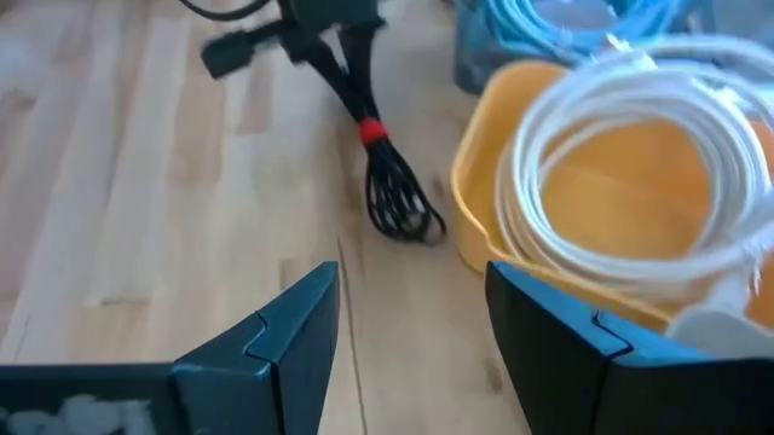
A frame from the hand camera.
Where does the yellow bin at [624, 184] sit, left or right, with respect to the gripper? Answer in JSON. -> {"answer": "right"}
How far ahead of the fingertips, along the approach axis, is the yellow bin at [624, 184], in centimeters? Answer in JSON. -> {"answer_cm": 19.3}
